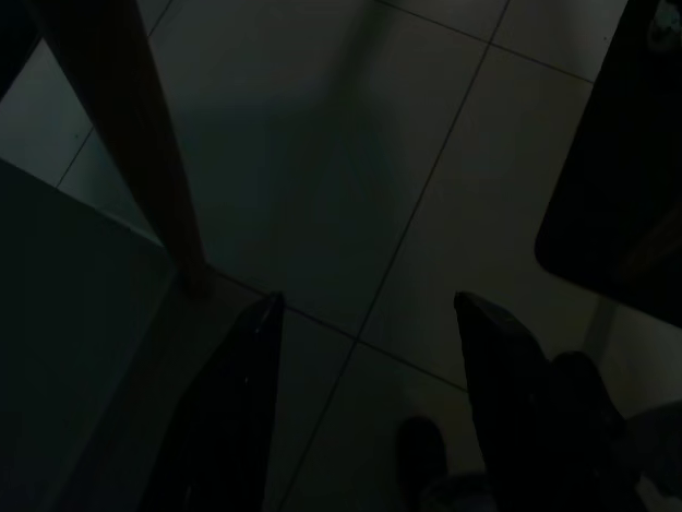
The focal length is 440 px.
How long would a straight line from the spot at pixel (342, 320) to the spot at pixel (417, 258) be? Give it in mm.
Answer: 162
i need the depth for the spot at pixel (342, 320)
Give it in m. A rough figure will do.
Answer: 0.70
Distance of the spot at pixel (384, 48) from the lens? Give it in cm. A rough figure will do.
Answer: 82
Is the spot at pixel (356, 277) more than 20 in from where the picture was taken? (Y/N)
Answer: Y
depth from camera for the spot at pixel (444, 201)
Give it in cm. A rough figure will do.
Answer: 74
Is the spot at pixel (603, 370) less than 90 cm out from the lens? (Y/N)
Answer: Y
